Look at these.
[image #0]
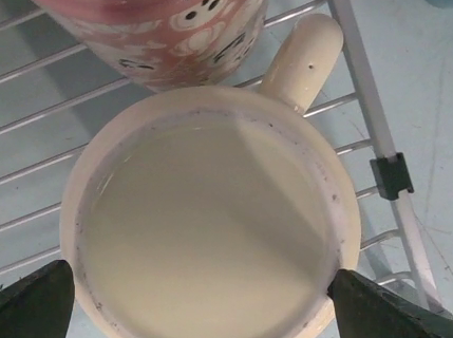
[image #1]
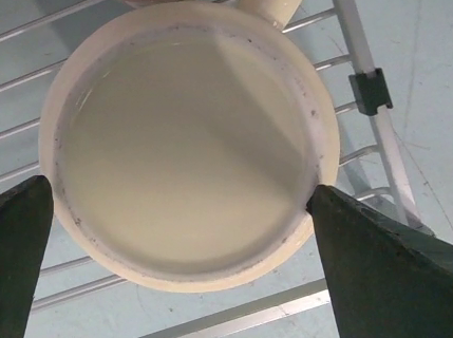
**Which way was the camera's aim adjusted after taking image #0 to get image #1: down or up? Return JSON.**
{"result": "down"}

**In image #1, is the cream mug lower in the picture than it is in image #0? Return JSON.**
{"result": "no"}

